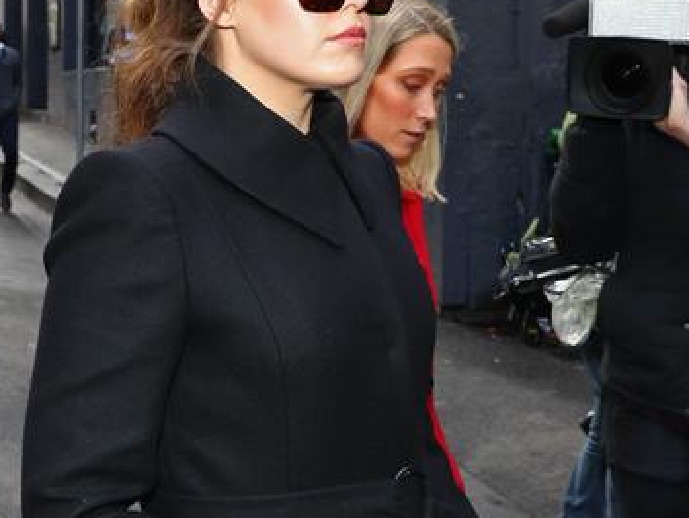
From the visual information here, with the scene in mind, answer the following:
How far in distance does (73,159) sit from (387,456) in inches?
686

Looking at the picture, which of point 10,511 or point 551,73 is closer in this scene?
point 10,511

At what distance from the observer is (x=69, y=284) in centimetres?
172

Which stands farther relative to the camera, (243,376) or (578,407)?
(578,407)

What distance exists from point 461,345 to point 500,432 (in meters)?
1.99

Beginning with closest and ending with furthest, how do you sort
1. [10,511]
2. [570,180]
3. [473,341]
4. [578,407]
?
[570,180]
[10,511]
[578,407]
[473,341]

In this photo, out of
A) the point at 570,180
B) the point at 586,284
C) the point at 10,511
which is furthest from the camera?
the point at 10,511

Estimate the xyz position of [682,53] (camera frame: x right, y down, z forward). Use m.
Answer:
(0.63, -0.38, 2.62)

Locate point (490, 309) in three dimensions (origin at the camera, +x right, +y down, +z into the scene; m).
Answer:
(0.98, 0.34, 9.34)

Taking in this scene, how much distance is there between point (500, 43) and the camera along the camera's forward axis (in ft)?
30.6

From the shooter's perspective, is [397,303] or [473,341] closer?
[397,303]

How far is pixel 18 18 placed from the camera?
29.3 m

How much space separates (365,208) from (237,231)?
257 mm

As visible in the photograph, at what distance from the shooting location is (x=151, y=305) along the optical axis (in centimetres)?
167

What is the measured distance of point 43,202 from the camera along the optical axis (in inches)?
598

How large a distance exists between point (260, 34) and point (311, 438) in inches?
21.3

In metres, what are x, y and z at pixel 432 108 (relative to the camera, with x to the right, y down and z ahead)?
(0.19, -0.33, 3.03)

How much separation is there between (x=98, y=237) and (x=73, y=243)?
0.15ft

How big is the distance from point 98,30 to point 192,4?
21.3 meters

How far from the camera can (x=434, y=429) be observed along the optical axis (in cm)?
220

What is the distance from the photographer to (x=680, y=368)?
3.03m

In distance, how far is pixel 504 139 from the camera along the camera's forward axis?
9.43m

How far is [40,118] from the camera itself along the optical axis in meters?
26.6
